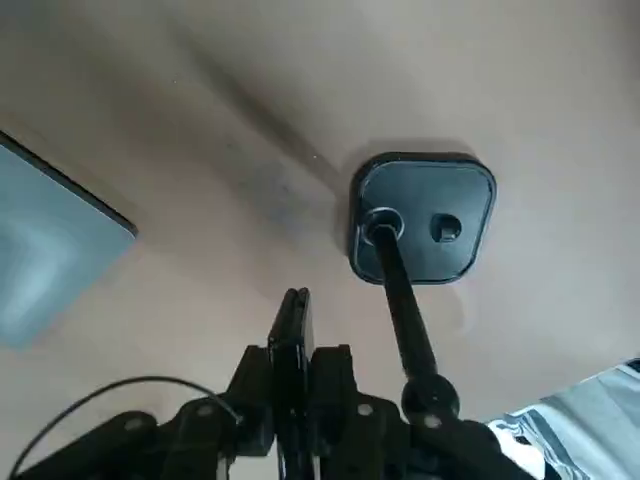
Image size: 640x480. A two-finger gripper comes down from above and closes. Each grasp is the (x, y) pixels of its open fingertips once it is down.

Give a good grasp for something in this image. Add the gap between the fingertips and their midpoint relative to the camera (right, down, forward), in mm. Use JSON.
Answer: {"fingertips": [[57, 402], [79, 412]], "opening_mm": 30, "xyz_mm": [-316, 204, 476]}

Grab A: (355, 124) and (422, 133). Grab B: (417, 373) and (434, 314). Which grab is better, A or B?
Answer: B

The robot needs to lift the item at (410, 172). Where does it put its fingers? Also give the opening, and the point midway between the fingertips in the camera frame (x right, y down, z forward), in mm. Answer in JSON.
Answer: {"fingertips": [[384, 319], [459, 362]], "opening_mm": 65, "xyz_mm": [58, 56, 220]}

